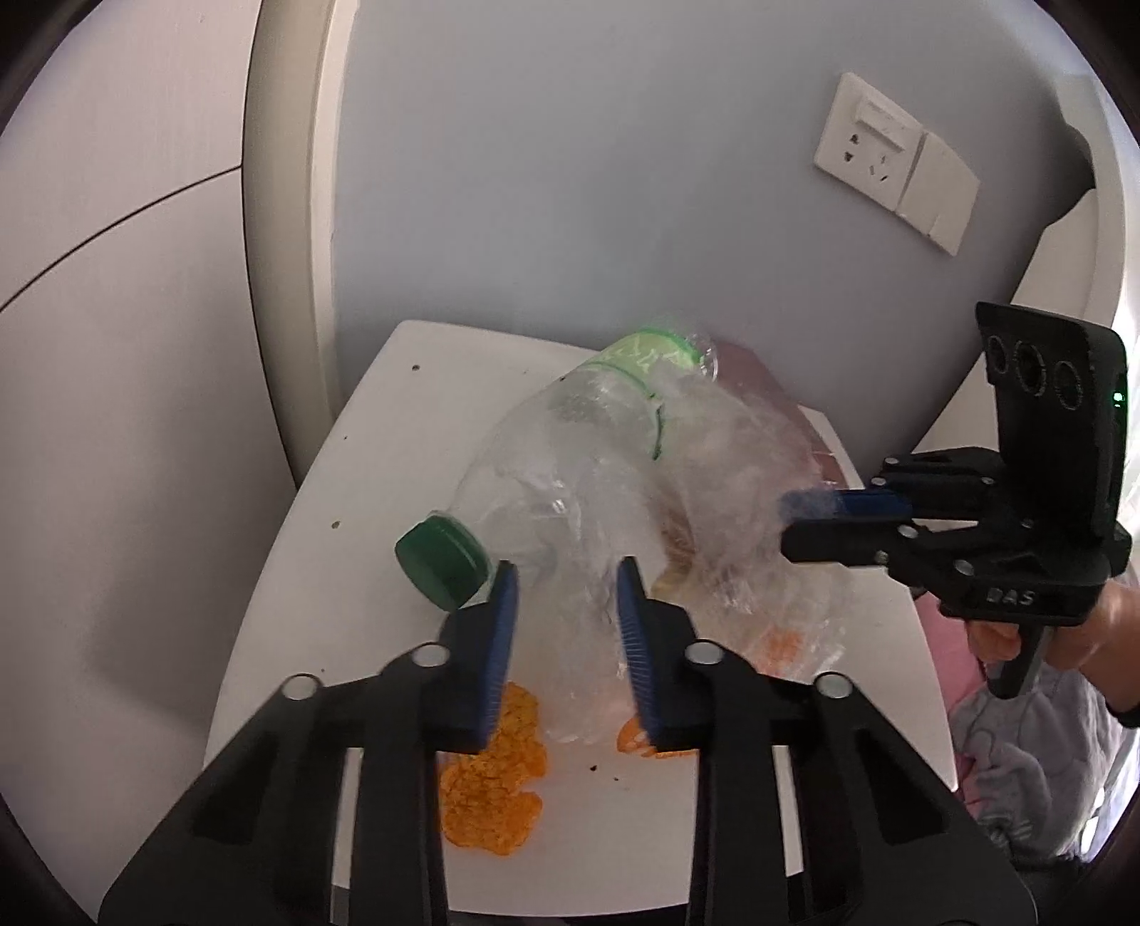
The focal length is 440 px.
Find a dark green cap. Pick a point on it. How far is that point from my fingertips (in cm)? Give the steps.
Where the fingertips would meet: pixel (568, 583), depth ≈ 13.1 cm
Dark green cap: pixel (441, 554), depth ≈ 12.7 cm
Ahead = object depth − fingertip depth = 12.7 − 13.1 = -0.4 cm
Right of the fingertips ≈ -3.8 cm
Down from the fingertips ≈ -0.9 cm
Straight-line distance = √(ahead² + right² + down²) = √((-0.4)² + (-3.8)² + (-0.9)²) = 3.9 cm
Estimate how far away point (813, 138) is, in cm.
19.6
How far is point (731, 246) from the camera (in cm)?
26.2
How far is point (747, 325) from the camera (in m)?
0.300
